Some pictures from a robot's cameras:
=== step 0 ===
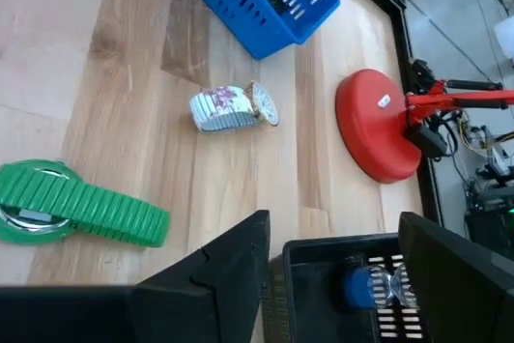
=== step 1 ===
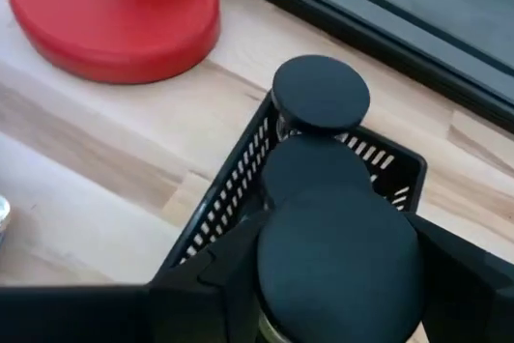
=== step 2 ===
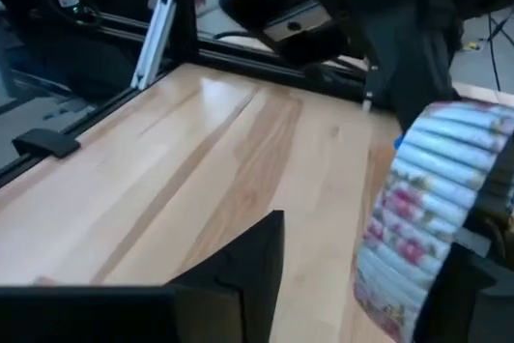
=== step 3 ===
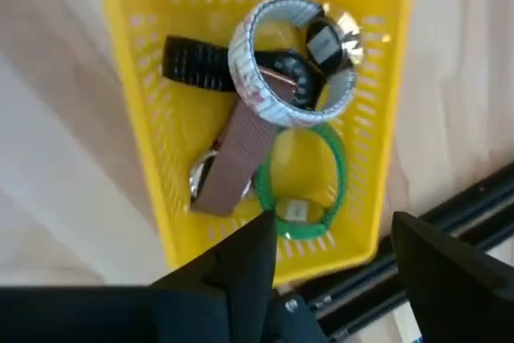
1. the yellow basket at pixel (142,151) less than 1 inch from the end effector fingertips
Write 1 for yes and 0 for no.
0
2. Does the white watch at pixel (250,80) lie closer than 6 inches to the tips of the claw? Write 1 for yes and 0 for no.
1
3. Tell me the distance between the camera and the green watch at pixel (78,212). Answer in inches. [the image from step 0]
roughly 6 inches
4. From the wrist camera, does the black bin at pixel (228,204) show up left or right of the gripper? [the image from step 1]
left
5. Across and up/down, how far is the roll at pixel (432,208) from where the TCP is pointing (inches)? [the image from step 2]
1 inch to the right, then 1 inch up
